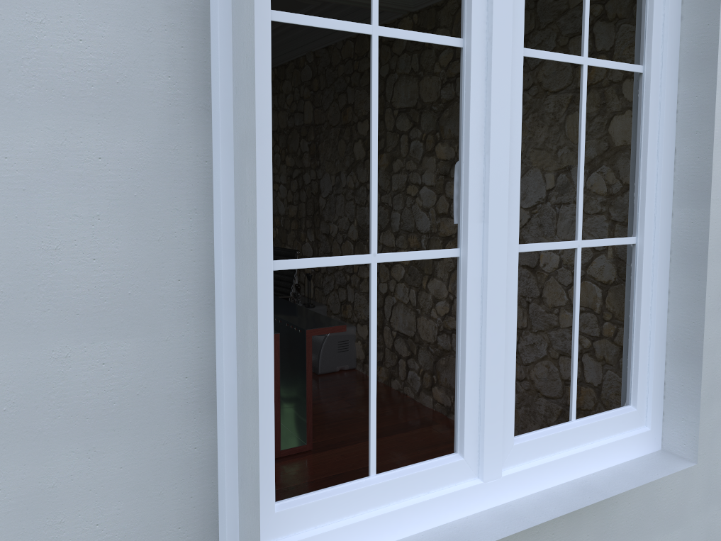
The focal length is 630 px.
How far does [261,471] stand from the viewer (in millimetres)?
1434

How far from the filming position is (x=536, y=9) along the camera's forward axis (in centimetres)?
336

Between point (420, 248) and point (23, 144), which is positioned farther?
point (420, 248)

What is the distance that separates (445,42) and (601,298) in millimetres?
2009

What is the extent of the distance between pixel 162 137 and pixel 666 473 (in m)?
1.79

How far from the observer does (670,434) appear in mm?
2145

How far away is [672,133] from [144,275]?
1686 millimetres

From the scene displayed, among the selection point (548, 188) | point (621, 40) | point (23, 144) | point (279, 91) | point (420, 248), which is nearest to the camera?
point (23, 144)

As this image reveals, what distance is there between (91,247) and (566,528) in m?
1.79

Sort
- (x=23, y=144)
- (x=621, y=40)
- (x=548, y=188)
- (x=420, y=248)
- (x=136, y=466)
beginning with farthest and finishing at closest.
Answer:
(x=420, y=248), (x=548, y=188), (x=621, y=40), (x=136, y=466), (x=23, y=144)

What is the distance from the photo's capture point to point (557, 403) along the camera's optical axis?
347 centimetres

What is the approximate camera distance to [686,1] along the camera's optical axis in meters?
1.96

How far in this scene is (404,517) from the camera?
1641mm

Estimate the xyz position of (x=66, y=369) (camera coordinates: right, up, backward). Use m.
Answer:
(-0.61, -0.20, -1.31)

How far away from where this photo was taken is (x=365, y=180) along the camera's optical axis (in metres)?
5.05

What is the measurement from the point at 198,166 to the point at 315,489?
7.77 ft

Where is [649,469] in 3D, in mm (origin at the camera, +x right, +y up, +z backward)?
(919, -629, -2035)

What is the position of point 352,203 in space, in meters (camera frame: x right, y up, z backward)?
(-0.07, 0.56, -5.24)

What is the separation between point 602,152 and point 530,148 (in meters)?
0.48

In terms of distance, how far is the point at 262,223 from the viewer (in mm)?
1359

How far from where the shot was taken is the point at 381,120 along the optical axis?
477 cm

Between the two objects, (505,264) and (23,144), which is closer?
(23,144)

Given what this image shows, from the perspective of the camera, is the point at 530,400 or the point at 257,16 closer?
the point at 257,16
